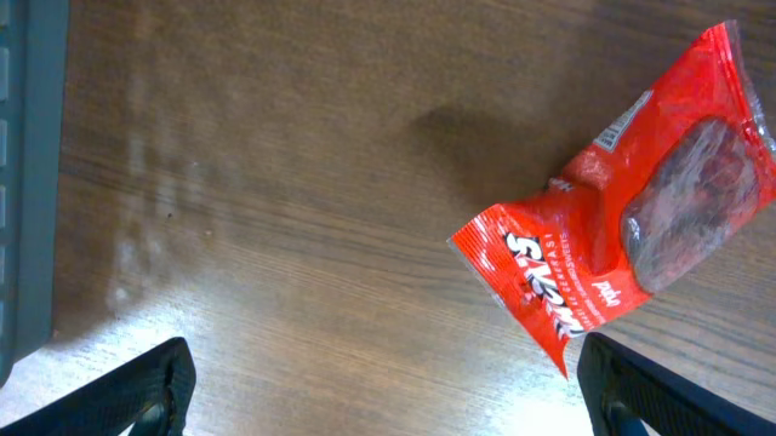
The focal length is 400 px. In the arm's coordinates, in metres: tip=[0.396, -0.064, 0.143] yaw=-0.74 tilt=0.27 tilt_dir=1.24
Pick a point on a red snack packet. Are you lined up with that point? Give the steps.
Red snack packet: at (575, 250)
Going straight down, the gripper lands at: (414, 223)
Gap right in the picture ≈ 0.077 m
Gap up in the picture ≈ 0.002 m
Picture right, in the arm's axes = (cos(yaw), sin(yaw)) = (cos(-0.74), sin(-0.74)) = (0.738, -0.674)
Picture up, in the arm's axes = (-sin(yaw), cos(yaw)) = (0.674, 0.738)
Move = gap right · picture right + gap up · picture up = 0.077 · (0.738, -0.674) + 0.002 · (0.674, 0.738) = (0.058, -0.050) m
New position = tip + move = (0.396, -0.064) + (0.058, -0.050) = (0.454, -0.114) m
Distance to move = √(0.058² + (-0.050)²) = 0.077 m
Lined up (within 0.02 m)? 0.077 ≥ 0.02, so no
